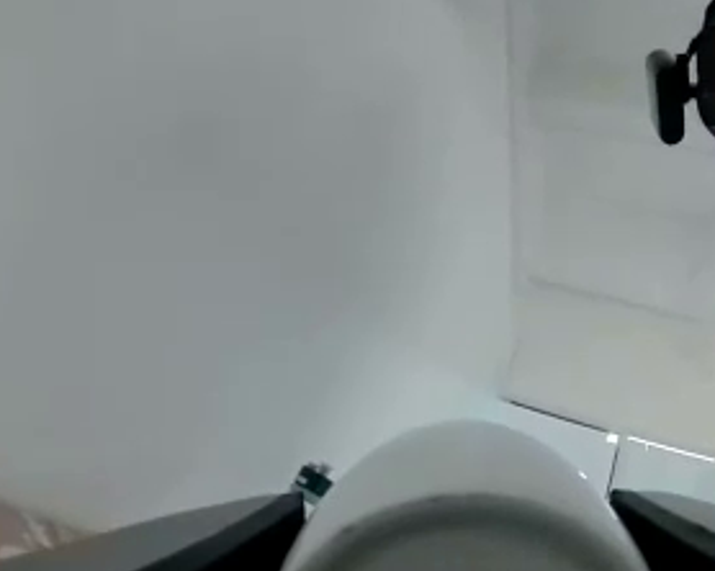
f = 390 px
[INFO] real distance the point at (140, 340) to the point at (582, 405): 2.62 metres
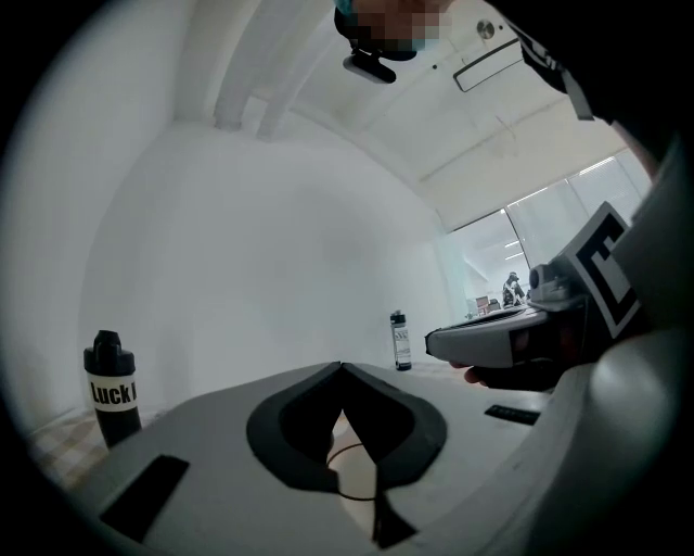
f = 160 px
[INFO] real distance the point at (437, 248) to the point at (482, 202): 1.26 metres
